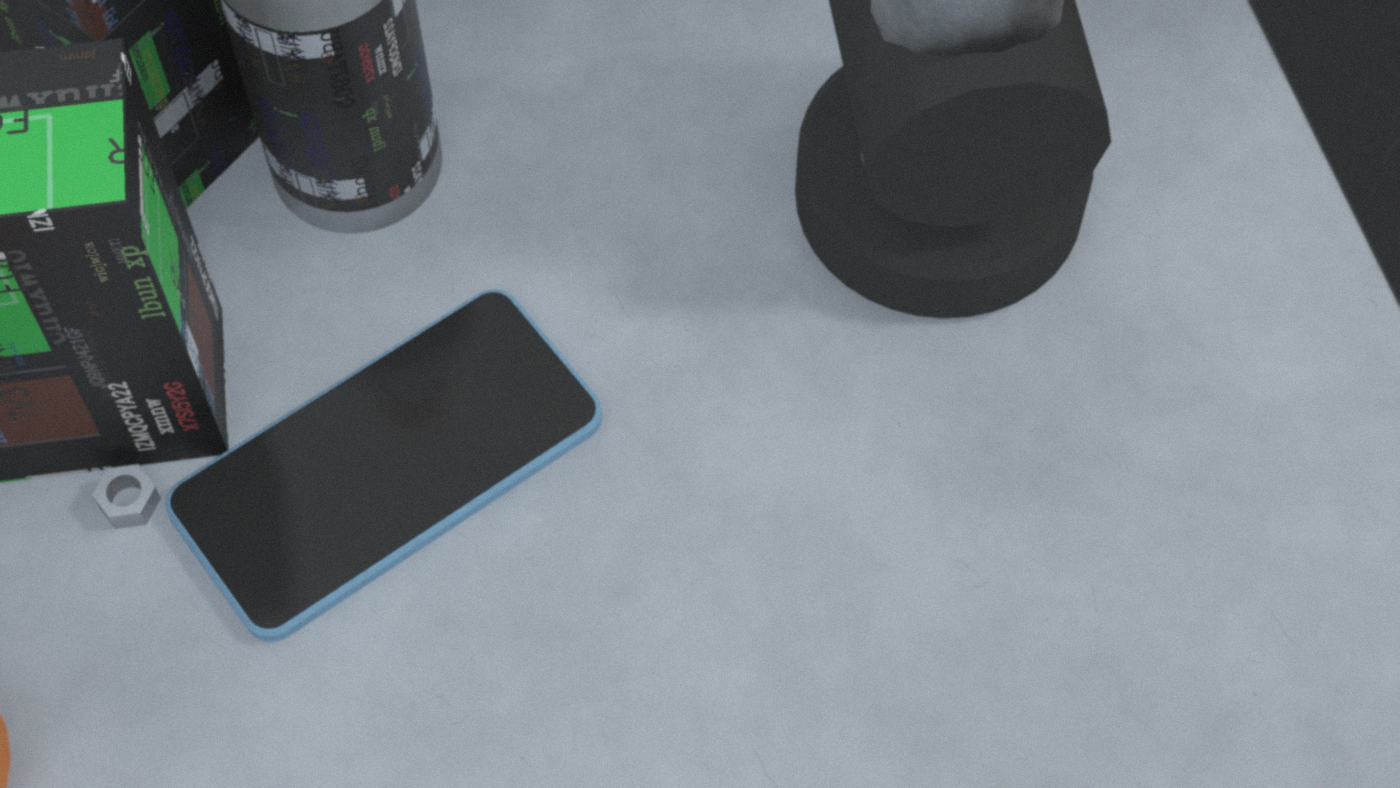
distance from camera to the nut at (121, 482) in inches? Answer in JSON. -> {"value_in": 32.1}
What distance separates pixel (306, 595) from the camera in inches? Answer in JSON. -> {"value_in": 31.1}
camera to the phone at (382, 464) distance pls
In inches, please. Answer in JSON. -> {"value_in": 32.0}
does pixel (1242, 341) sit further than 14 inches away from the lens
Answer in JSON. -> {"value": true}
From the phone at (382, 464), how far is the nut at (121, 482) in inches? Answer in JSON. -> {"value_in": 3.7}
